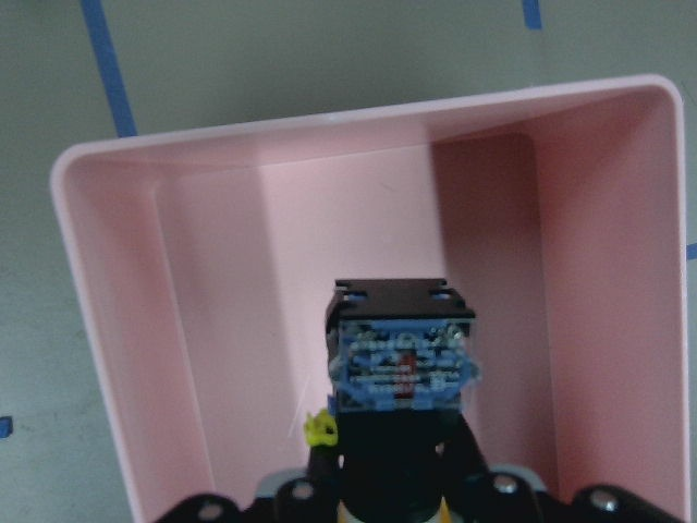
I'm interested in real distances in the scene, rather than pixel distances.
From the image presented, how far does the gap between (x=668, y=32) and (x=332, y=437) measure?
312 mm

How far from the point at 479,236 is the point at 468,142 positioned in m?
0.055

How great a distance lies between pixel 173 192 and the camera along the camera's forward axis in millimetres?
269

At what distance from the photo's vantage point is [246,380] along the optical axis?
289 millimetres

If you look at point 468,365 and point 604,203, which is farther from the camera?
point 604,203

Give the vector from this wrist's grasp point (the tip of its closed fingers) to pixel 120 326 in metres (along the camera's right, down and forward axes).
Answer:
(-0.103, -0.033, 0.039)

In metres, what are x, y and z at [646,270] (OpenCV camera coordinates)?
(0.131, 0.003, 0.223)

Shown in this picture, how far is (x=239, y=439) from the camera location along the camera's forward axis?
11.54 inches

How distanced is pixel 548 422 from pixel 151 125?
11.57 inches

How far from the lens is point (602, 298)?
0.256 m

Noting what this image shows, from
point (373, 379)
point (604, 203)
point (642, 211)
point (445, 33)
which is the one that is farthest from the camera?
point (445, 33)

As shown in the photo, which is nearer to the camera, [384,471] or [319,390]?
[384,471]

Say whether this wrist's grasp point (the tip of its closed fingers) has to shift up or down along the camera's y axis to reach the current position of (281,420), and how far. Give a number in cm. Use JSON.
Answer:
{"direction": "down", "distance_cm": 3.4}

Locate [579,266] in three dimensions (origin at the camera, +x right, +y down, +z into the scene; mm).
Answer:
(124, 2, 272)

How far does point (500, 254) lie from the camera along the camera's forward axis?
0.988ft

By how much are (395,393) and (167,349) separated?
0.554ft

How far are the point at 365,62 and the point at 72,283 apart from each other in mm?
198

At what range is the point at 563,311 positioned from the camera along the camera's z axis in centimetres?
29.4

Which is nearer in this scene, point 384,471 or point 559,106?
point 384,471

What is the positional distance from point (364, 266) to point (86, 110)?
16.8 cm

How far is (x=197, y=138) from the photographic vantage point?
6.89 inches

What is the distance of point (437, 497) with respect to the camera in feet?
0.427

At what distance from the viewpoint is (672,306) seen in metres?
0.211

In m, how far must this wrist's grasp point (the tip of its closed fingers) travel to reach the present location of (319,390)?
0.140

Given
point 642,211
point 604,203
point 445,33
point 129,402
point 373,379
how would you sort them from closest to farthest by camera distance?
point 373,379 < point 129,402 < point 642,211 < point 604,203 < point 445,33

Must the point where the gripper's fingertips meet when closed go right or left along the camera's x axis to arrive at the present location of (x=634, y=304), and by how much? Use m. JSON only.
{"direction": "right", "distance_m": 0.120}

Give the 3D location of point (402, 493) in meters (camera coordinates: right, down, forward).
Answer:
(0.013, 0.059, 0.129)
